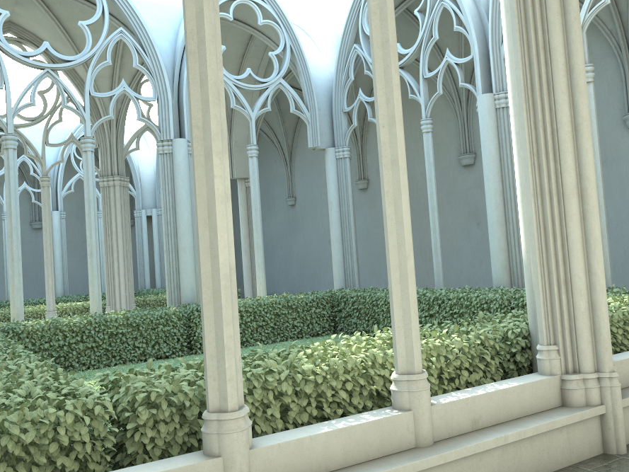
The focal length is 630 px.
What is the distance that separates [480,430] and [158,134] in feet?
30.7

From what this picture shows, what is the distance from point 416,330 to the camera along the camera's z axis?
3.99 metres

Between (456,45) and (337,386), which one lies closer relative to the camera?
(337,386)

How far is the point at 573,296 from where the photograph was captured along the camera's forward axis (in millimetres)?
4721

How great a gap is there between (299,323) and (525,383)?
7830mm

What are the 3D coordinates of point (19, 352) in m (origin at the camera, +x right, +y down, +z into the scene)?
(-2.83, 1.12, 6.02)

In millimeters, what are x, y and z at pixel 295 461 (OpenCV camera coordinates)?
(-105, 1234, 3457)

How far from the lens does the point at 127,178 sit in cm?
1624

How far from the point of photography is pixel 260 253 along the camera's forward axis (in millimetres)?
12931

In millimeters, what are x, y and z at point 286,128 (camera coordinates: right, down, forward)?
(-1063, -4034, 23476)

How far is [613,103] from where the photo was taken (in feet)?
42.7

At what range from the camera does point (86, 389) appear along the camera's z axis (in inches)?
132

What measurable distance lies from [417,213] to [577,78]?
13532 mm

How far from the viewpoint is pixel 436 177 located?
17.5 m

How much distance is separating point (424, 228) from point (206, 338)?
599 inches

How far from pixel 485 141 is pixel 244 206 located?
9.10 m

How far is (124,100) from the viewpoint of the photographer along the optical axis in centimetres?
1596

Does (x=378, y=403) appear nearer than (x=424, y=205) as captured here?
Yes

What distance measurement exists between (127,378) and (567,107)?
3.68m

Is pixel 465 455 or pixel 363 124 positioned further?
pixel 363 124

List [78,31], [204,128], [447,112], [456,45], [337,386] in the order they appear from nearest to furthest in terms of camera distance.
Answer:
[204,128] < [337,386] < [78,31] < [456,45] < [447,112]

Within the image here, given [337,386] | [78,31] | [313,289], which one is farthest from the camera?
[313,289]

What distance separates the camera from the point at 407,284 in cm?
398
